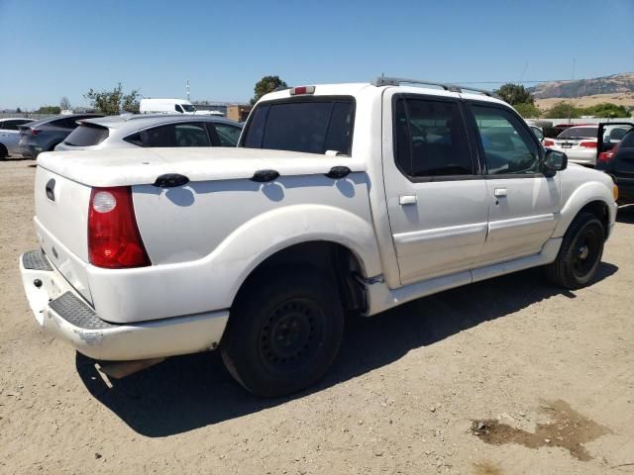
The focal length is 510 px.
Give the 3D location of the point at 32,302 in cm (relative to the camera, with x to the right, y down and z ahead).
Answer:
(-175, 40, 311)

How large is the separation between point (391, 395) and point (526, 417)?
79cm

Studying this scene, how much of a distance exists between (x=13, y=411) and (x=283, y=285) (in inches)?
68.4

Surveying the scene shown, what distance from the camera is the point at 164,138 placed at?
7.47m

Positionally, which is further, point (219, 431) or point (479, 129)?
point (479, 129)

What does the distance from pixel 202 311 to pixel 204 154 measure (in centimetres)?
100

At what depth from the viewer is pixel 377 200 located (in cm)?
322

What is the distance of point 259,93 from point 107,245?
6279cm

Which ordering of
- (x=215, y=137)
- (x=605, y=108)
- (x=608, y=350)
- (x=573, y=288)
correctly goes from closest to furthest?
(x=608, y=350) → (x=573, y=288) → (x=215, y=137) → (x=605, y=108)

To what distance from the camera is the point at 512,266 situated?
436 centimetres

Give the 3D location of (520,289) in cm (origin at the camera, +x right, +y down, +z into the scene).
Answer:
(205, 52, 510)

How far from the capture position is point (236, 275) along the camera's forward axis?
2.67 metres

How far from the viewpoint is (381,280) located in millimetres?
3385

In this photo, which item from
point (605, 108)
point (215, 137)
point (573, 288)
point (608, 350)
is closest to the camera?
point (608, 350)

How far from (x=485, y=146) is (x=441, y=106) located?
540mm

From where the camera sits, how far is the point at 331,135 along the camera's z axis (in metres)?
3.54

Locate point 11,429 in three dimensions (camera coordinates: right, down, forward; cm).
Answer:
(-168, 106, 278)

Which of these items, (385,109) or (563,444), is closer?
(563,444)

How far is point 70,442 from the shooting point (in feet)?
8.84

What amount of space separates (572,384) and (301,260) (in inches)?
77.8

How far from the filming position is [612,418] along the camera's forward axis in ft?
9.78

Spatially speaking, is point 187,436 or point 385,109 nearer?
point 187,436

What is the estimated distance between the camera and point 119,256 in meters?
2.42
